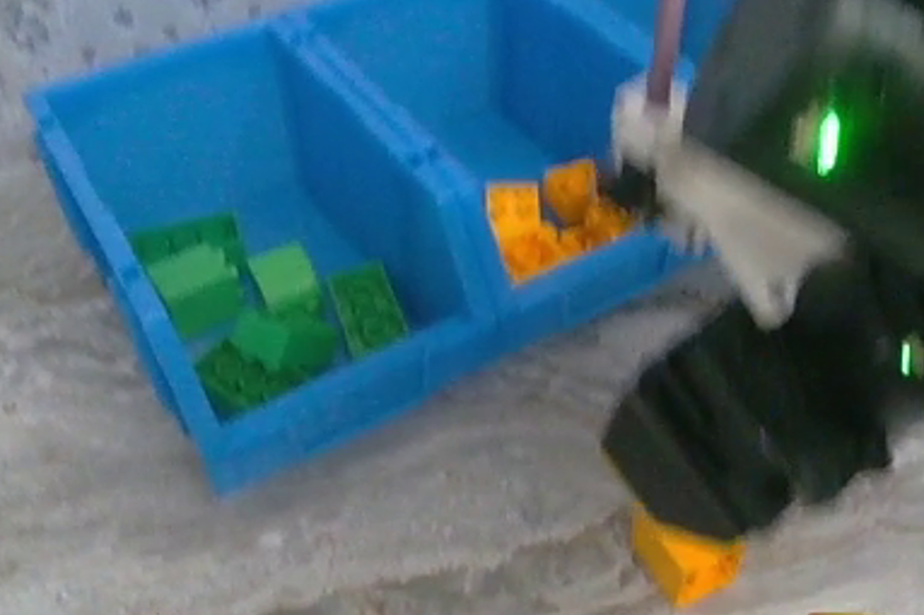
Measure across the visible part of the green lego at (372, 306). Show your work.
Real size ~ 3.3 cm
Opposite edges: (338, 318), (395, 299)
Size in pixels = sqrt((395 - 338)**2 + (318 - 299)**2) = 60 px
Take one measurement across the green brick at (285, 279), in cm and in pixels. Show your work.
Real size ~ 3.7 cm
Opposite edges: (274, 248), (297, 309)
Size in pixels = sqrt((297 - 274)**2 + (309 - 248)**2) = 65 px
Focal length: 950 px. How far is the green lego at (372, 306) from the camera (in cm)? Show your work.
Distance from the camera = focal length * real size / size in pixels = 950 * 3.3 / 60 = 52.2 cm
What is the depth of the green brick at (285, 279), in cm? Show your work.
Distance from the camera = focal length * real size / size in pixels = 950 * 3.7 / 65 = 54.1 cm
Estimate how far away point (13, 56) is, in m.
0.611
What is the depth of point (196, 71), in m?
0.545
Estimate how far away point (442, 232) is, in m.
0.448
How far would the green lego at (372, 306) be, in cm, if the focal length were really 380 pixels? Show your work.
Distance from the camera = focal length * real size / size in pixels = 380 * 3.3 / 60 = 20.9 cm
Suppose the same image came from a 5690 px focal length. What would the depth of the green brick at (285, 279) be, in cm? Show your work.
Distance from the camera = focal length * real size / size in pixels = 5690 * 3.7 / 65 = 323.9 cm
